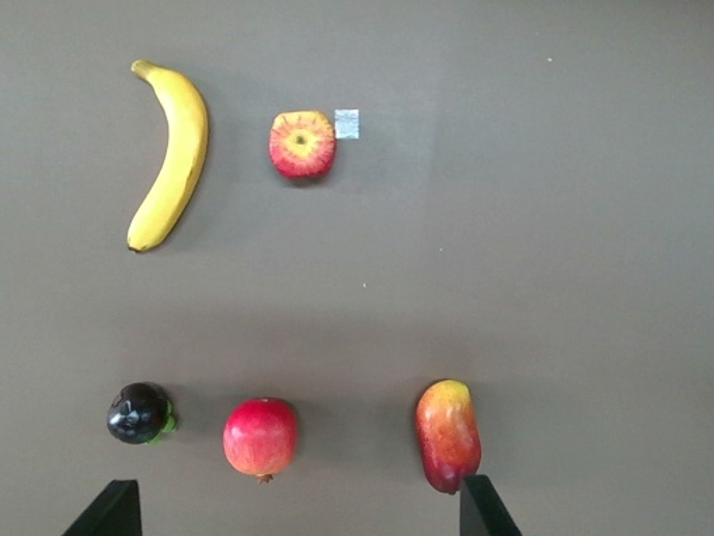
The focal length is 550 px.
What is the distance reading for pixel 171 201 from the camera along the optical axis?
1.769ft

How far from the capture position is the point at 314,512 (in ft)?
2.005

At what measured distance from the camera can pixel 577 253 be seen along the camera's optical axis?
58.5 centimetres

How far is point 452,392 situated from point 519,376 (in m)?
0.087

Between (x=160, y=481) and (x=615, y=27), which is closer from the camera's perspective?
(x=615, y=27)

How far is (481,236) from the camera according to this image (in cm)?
58.0

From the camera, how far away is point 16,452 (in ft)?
1.948

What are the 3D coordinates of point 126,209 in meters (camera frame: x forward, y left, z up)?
(0.567, 0.243, 0.061)

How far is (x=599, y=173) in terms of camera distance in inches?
22.68

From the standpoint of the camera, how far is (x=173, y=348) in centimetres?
58.5

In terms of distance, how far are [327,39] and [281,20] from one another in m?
0.050

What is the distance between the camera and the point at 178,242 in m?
0.572

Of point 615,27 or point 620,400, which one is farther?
point 620,400

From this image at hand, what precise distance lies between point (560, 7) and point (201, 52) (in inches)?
14.36

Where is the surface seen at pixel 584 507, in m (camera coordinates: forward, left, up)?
(0.619, -0.260, -0.274)

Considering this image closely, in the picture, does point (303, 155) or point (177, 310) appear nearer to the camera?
point (303, 155)

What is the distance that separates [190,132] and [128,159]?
0.085 metres
